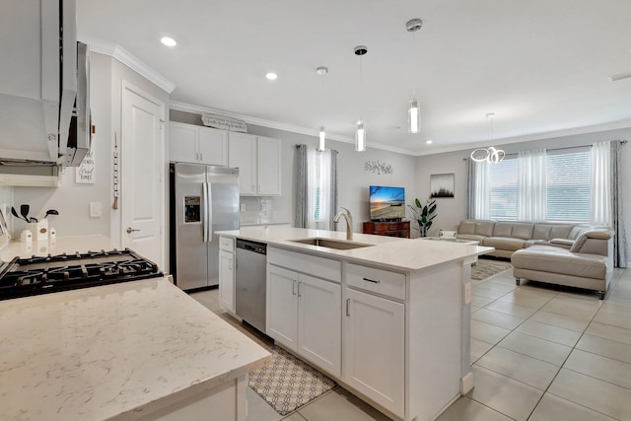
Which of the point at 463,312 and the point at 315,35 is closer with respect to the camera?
the point at 463,312

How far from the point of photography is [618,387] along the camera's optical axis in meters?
1.90

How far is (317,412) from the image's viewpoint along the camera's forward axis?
1703mm

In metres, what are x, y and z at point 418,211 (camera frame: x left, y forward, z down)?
(-2.85, 8.13, 0.03)

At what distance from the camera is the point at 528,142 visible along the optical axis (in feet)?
20.8

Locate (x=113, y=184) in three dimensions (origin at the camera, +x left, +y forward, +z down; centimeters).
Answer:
(189, 275, -24)

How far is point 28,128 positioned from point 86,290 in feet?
2.01

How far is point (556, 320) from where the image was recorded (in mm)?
2977

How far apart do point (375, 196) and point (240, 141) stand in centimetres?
351

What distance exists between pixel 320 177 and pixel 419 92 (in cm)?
265

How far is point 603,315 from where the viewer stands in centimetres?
310

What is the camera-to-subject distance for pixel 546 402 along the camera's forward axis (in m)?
1.78

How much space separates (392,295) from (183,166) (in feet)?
10.6

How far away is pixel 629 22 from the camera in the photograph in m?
2.30

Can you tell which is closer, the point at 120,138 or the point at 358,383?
the point at 358,383

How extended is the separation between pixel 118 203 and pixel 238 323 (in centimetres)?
163

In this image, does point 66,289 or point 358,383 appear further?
point 358,383

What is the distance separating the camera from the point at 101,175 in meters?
2.68

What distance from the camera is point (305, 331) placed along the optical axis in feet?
6.83

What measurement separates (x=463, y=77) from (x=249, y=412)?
3.74m

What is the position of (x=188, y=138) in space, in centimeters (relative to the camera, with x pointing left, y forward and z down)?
(174, 404, -99)

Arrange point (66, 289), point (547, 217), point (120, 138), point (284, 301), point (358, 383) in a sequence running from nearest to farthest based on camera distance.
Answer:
1. point (66, 289)
2. point (358, 383)
3. point (284, 301)
4. point (120, 138)
5. point (547, 217)

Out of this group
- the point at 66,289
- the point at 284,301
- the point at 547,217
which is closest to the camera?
the point at 66,289
